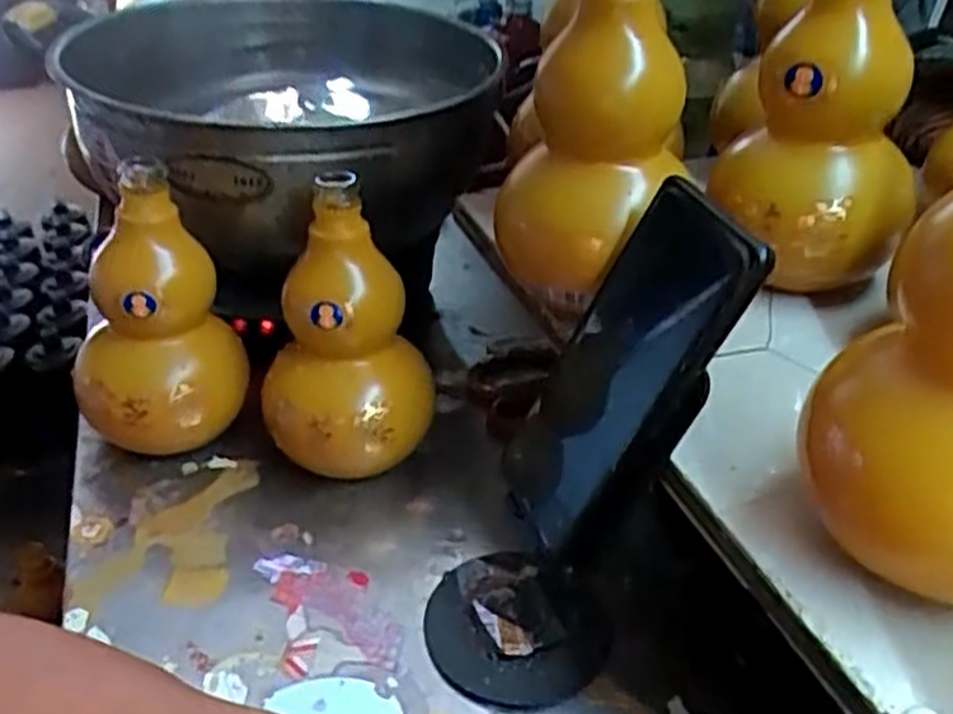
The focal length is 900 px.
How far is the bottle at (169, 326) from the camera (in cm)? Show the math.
Edge pixels: (162, 165), (116, 446)
Real size ≈ 16.6 cm
Size in the image = √((162 − 116)² + (446 − 165)²) = 285 px
Depth = focal length × real size ÷ size in the image = 900 × 16.6 ÷ 285 = 52.4 cm
